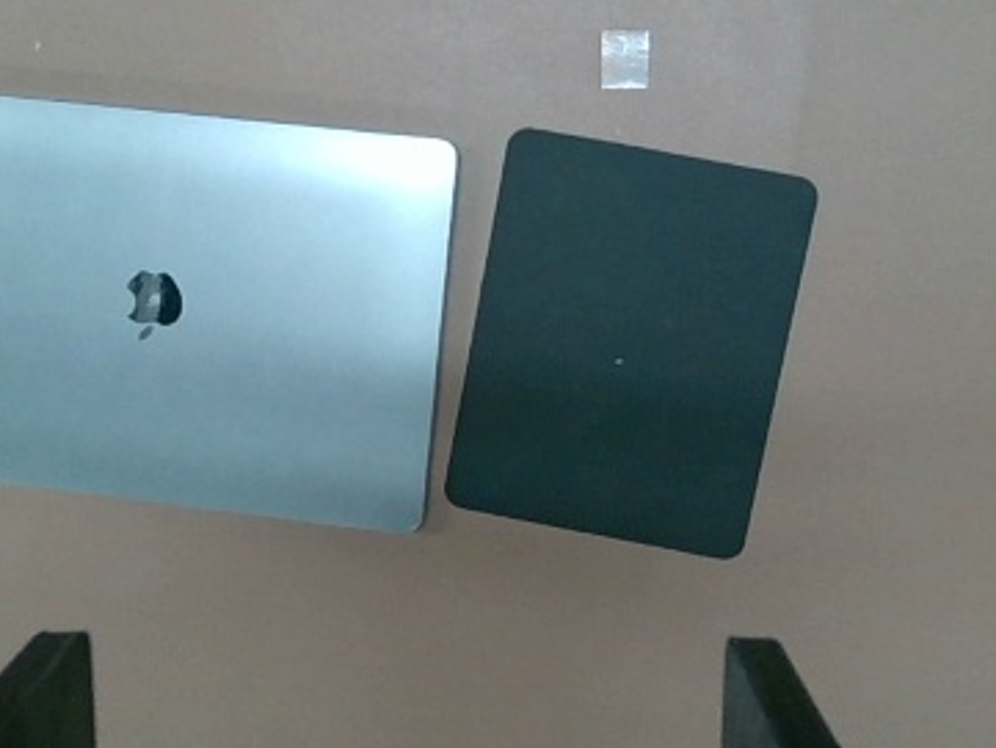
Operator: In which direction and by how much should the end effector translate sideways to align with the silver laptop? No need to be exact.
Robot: 152 millimetres to the left, roughly.
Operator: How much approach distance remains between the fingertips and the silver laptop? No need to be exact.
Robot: 404 millimetres ahead.
